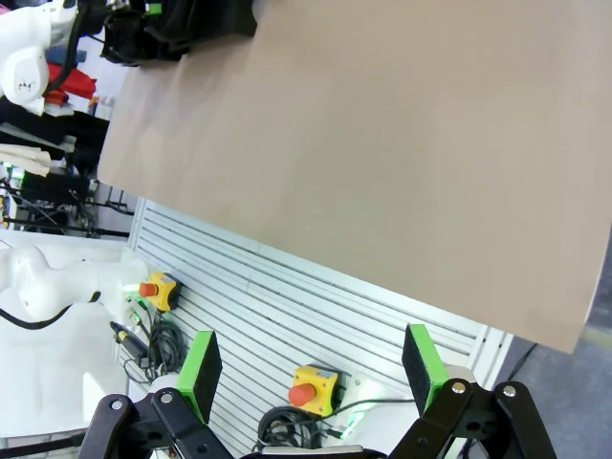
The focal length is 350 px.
What distance is the surface at (x=410, y=165) from the camera at in inches? -> About 17.8 inches from the camera.
Depth to the surface at (x=28, y=77), please. [inches] -> 16.2 inches, roughly.
Compared with the surface at (x=116, y=213), is the surface at (x=215, y=94) closer to the camera? -> yep
Is the surface at (x=242, y=423) in front of the surface at (x=453, y=55), as seen from the camera? -> nope
The surface at (x=207, y=141) is how far from the camera in inches? -> 26.1 inches.
If you stretched a string from the surface at (x=207, y=141) straight to the surface at (x=28, y=77), how long would it be in inches? -> About 15.1 inches, straight-line.
